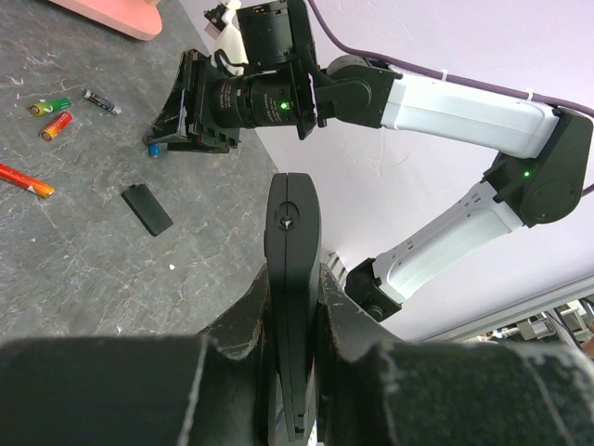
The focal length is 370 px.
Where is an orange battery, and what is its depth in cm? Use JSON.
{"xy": [50, 132], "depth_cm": 32.9}
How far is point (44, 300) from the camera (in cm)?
26.4
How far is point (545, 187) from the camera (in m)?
0.40
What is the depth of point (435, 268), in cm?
48.7
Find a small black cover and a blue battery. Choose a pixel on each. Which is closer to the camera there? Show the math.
Small black cover: at (141, 200), depth ~ 39.5 cm
Blue battery: at (153, 148), depth ~ 45.4 cm
Comparison: 39.5 < 45.4
Answer: small black cover
